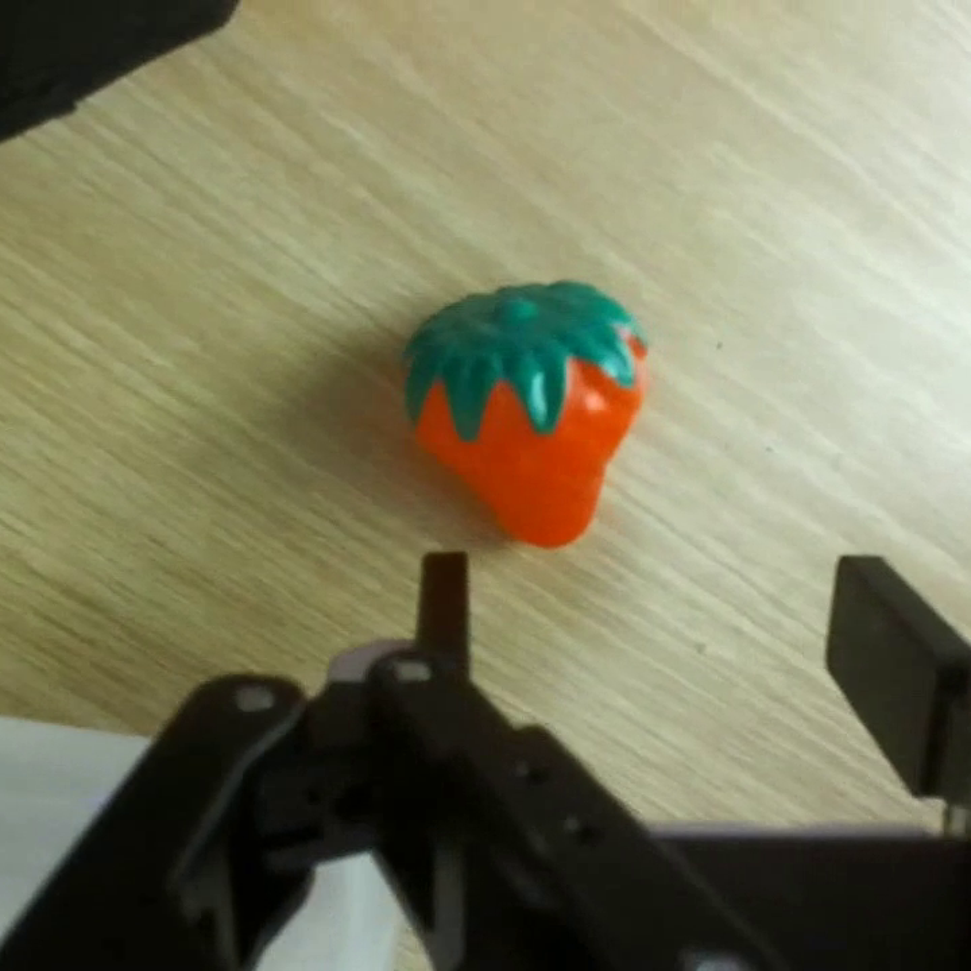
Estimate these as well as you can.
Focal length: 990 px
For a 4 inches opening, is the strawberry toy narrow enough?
yep

